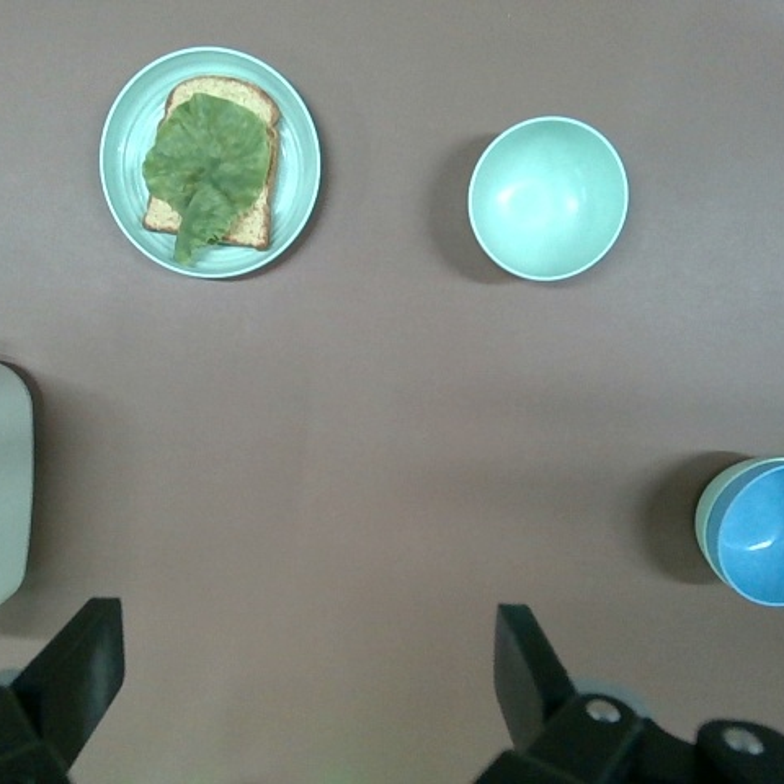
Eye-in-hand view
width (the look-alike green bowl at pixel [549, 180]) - 13.3 cm.
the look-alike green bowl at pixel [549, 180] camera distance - 56.8 cm.
